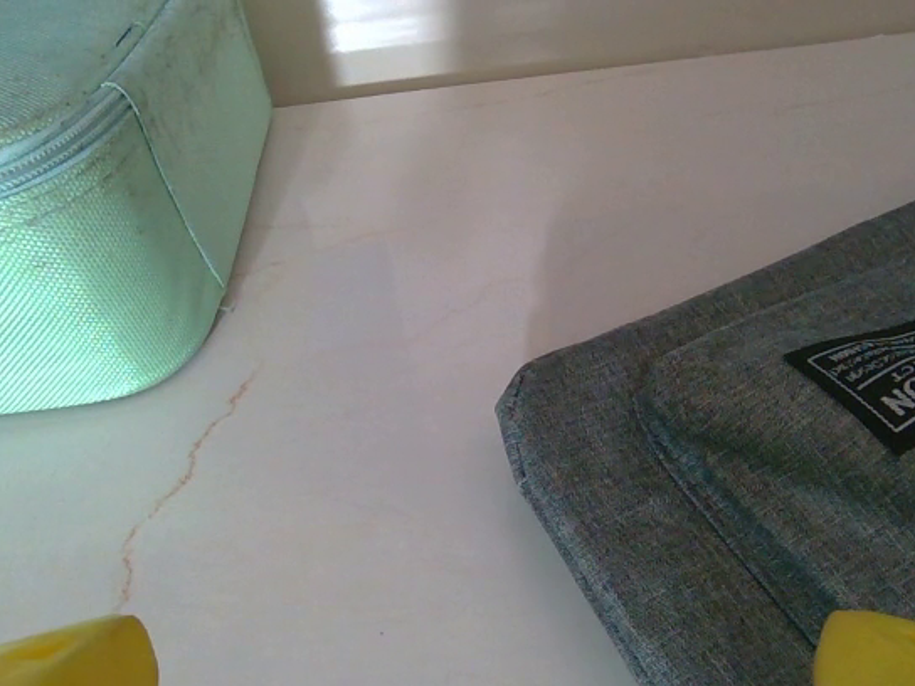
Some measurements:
Along the gripper's pointing direction, how far is the fingertip plane from the bag at pixel column 98, row 126?
It's 15 cm.
Relative to the hand, does the bag at pixel column 98, row 126 fall on the left or right?
The answer is left.
gripper to the black label move?? left right up down fwd back
You'd move 10 cm right, 1 cm up and 7 cm forward.
Determine the vertical component, in the gripper camera image, of the bag at pixel column 98, row 126's offset from the gripper's pointing line.
6 cm up relative to the gripper axis.
